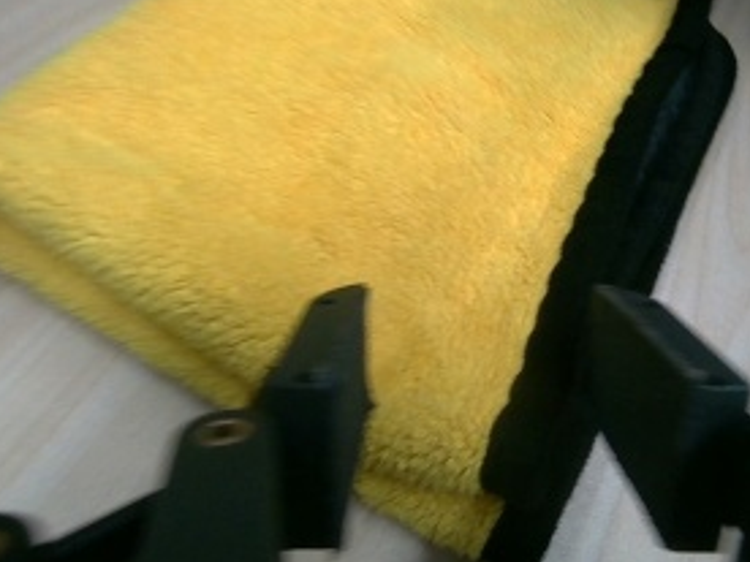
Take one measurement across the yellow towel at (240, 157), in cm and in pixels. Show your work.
True size ≈ 13.9 cm
Edges: (21, 82), (553, 265)
Size in the image = √((553 - 21)² + (265 - 82)²) = 563 px
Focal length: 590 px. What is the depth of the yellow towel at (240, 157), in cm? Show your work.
Depth = focal length × true size / size in the image = 590 × 13.9 / 563 = 14.6 cm
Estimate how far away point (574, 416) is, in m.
0.113
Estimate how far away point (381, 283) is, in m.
0.135
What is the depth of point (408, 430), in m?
0.109
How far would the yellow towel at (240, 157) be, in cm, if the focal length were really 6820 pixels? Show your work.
Depth = focal length × true size / size in the image = 6820 × 13.9 / 563 = 168.4 cm
